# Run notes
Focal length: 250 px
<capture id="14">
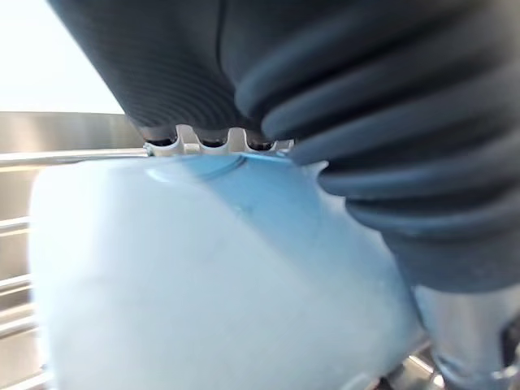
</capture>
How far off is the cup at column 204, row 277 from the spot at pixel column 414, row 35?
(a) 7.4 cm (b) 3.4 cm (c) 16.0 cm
a
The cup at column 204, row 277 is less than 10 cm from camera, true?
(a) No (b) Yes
b
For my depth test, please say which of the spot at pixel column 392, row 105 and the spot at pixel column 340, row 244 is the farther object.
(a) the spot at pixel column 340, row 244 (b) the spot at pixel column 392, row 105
a
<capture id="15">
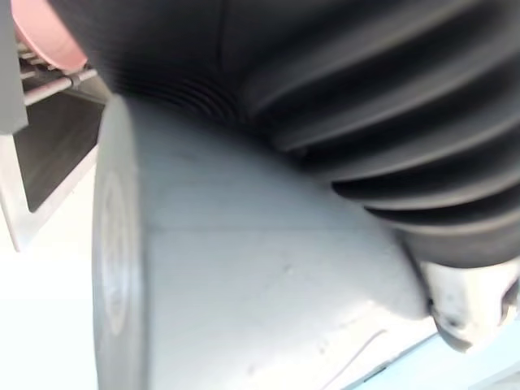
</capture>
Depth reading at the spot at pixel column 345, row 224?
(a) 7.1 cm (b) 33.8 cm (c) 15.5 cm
a
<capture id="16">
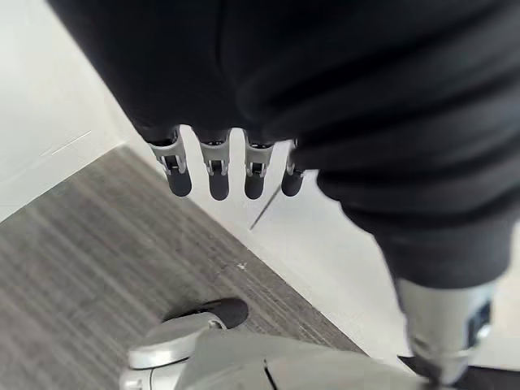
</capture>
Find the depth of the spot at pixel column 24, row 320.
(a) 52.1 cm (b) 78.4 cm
a
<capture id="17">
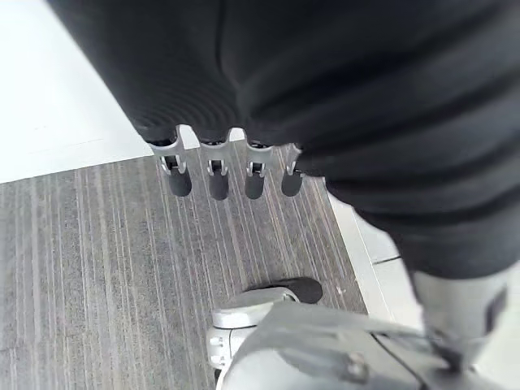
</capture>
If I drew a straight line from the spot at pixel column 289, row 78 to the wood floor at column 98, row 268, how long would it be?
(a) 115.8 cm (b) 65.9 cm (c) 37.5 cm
b
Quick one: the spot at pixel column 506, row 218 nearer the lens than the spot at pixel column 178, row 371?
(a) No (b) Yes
b
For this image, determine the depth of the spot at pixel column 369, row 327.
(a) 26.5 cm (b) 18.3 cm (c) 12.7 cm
c
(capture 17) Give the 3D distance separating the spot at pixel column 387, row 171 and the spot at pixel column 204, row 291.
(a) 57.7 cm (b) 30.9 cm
a
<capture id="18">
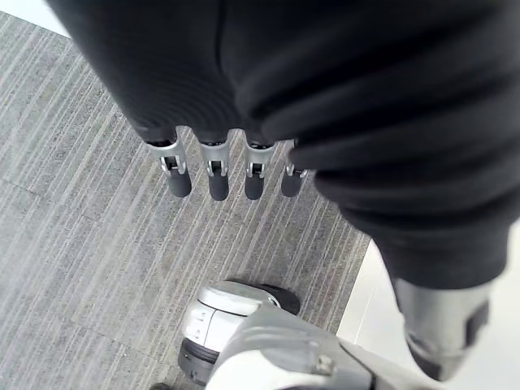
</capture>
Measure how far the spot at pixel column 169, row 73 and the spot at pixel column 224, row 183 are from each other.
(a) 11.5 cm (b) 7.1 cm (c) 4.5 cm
a
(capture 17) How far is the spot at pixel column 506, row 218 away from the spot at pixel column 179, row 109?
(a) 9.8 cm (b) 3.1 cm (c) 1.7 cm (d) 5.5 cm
a
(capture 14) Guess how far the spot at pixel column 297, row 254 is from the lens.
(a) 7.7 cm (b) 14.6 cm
a
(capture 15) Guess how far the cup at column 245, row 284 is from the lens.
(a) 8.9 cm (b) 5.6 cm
b
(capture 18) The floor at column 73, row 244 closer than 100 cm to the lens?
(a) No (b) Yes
b
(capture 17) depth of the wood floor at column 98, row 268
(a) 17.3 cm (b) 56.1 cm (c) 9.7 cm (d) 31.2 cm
b
